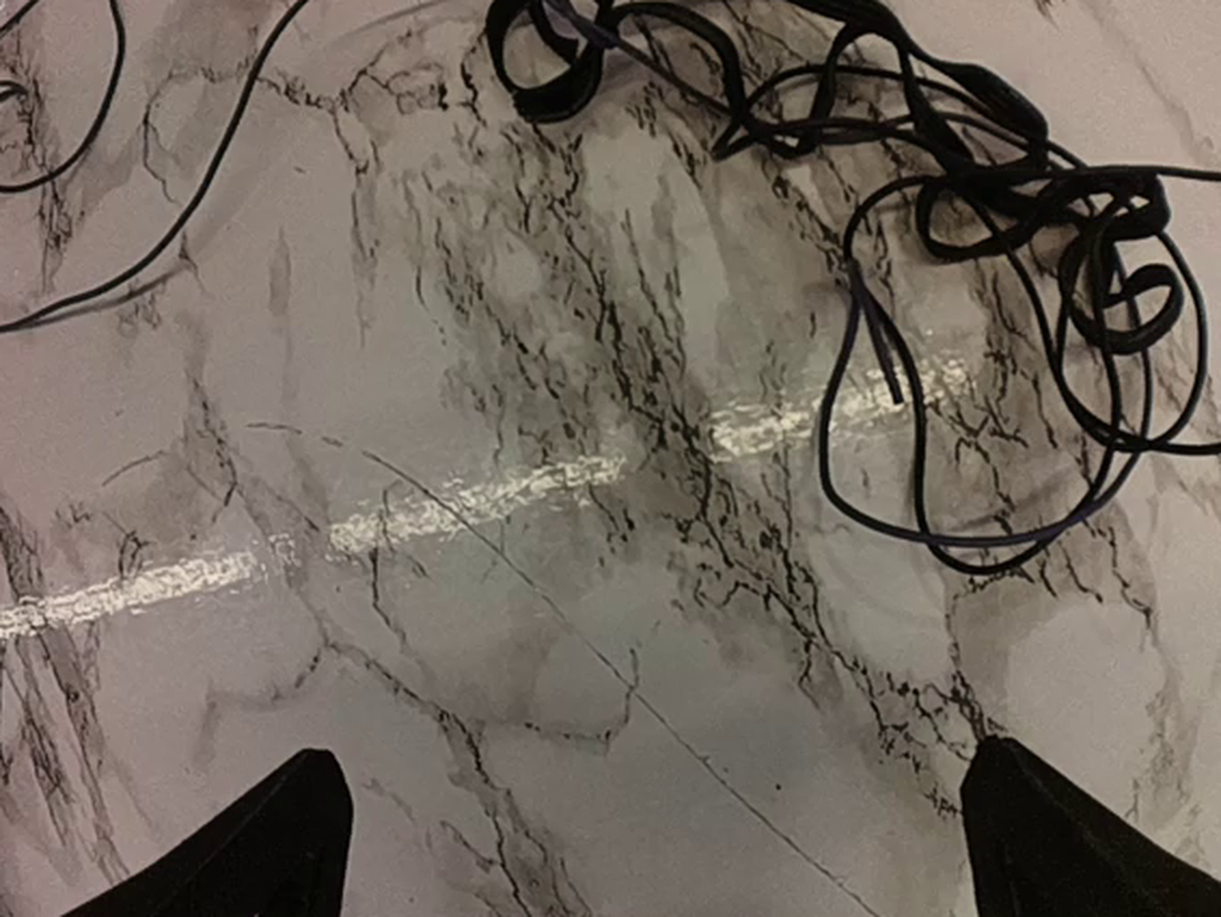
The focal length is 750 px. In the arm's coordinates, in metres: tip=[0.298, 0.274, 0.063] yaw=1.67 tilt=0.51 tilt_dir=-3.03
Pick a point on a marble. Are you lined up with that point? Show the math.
Marble: pixel (423, 482)
Where the gripper would land: (660, 692)
Error right in the picture ≈ -0.048 m
Error up in the picture ≈ 0.043 m
Picture right, in the arm's axes = (cos(yaw), sin(yaw)) = (cos(1.67), sin(1.67)) = (-0.099, 0.995)
Picture up, in the arm's axes = (-sin(yaw), cos(yaw)) = (-0.995, -0.099)
Move = error right * picture right + error up * picture up = -0.048 * (-0.099, 0.995) + 0.043 * (-0.995, -0.099) = (-0.038, -0.052) m
Goal = tip + move = (0.298, 0.274) + (-0.038, -0.052) = (0.260, 0.222) m
Distance to move = sqrt((-0.038)^2 + (-0.052)^2) = 0.064 m
Lined up (within 0.02 m)? 0.064 >= 0.02, so no
